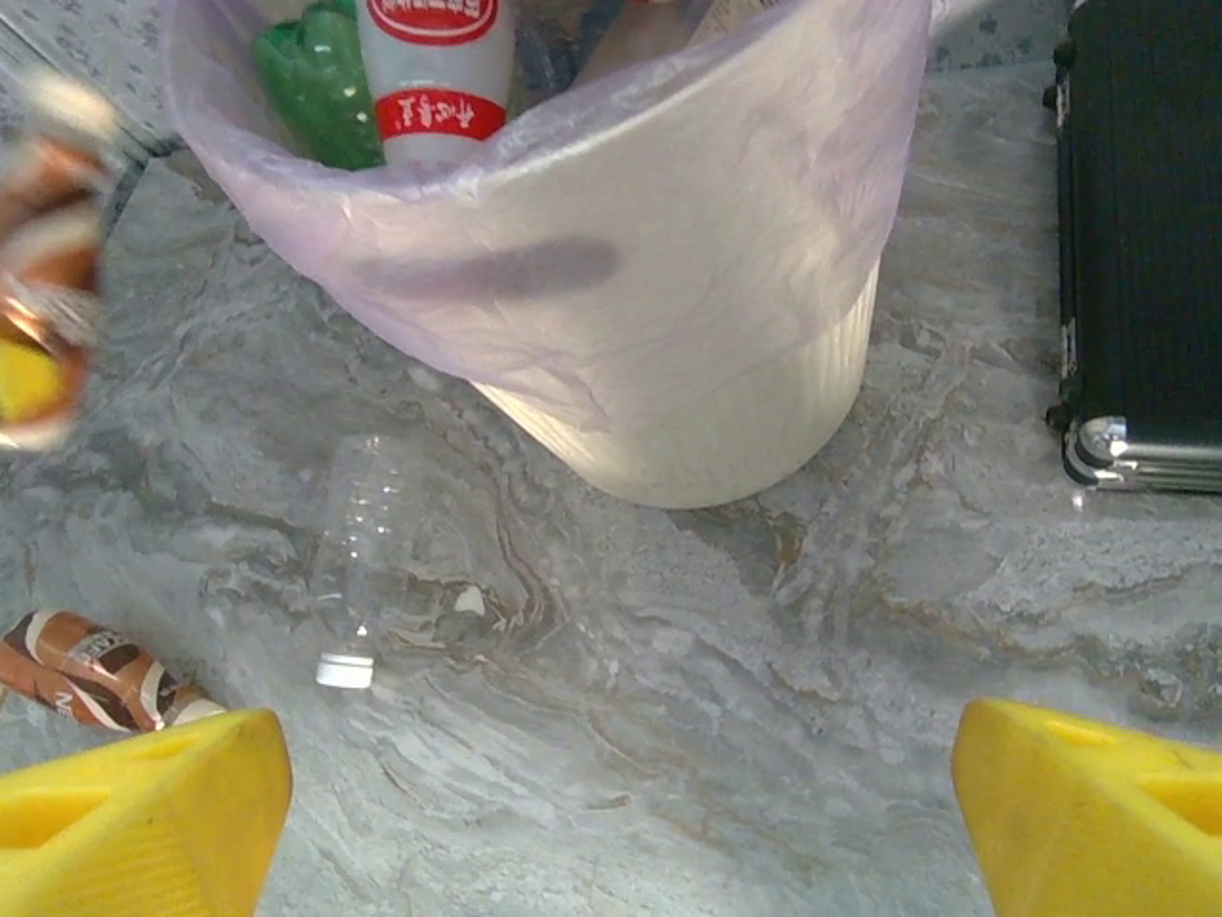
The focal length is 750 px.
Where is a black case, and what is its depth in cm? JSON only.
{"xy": [1135, 96], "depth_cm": 39.9}
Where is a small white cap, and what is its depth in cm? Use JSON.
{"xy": [340, 669], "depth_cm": 45.0}
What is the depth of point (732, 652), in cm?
41.2
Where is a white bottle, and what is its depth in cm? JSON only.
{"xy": [440, 56], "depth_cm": 24.7}
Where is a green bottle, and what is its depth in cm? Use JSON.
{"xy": [308, 58], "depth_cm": 28.2}
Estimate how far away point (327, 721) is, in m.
0.47
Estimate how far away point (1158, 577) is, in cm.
36.3
